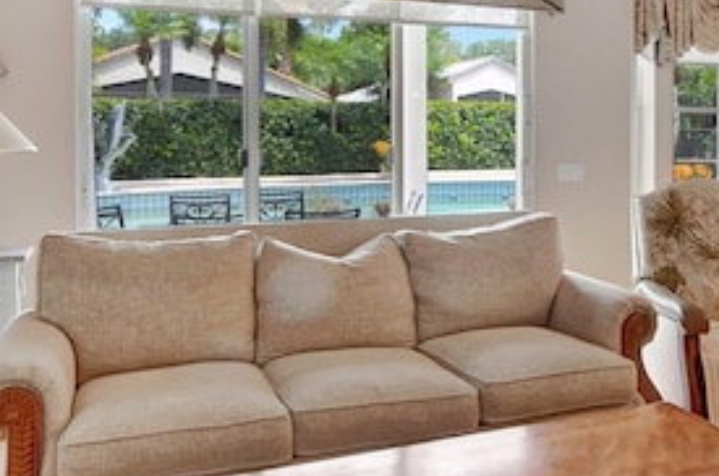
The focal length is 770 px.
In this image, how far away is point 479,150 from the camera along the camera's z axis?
4.55 m

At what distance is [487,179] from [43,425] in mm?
2986

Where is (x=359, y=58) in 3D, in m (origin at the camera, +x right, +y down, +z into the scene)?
(0.01, -1.02, 4.28)

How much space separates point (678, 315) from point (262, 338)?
148cm

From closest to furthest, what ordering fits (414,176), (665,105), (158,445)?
(158,445), (414,176), (665,105)

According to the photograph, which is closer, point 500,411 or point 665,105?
point 500,411

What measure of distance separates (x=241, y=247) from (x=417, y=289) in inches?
26.7

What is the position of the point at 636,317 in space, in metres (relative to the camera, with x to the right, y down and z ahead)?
(1.02, 0.29, 2.76)

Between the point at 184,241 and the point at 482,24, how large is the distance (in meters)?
2.37

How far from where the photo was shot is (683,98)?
5857mm

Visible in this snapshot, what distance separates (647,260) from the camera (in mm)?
3167

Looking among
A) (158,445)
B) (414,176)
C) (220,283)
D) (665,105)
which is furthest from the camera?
(665,105)

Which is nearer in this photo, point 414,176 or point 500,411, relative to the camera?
point 500,411

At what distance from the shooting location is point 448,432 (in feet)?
8.08

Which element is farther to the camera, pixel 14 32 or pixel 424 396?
pixel 14 32

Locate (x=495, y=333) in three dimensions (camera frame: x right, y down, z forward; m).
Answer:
(0.53, 0.35, 2.94)

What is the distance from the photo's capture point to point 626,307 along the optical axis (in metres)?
2.76

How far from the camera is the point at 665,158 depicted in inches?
221

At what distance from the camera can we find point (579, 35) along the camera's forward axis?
14.6ft

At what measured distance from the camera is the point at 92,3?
3825mm

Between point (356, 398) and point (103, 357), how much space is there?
86cm

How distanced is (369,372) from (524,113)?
2.48 metres

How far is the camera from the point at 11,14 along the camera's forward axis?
12.0 ft
